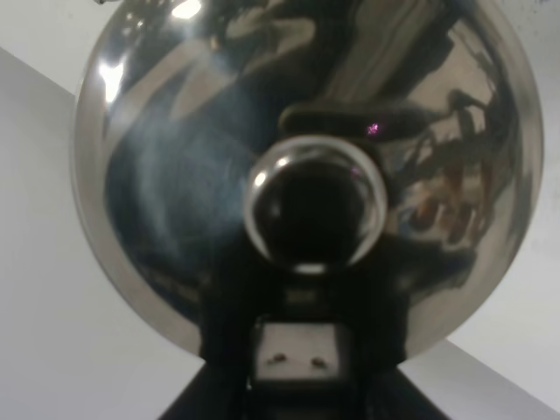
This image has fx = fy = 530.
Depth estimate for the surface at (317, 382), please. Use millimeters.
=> Seen from the camera, the surface at (317, 382) lies at a depth of 92 millimeters.
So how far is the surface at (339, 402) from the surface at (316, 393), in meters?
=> The direct distance between the surface at (339, 402) and the surface at (316, 393) works out to 0.005 meters.
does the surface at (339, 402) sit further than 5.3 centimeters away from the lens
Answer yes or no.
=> yes
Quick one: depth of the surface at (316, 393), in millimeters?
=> The camera is separated from the surface at (316, 393) by 89 millimeters.
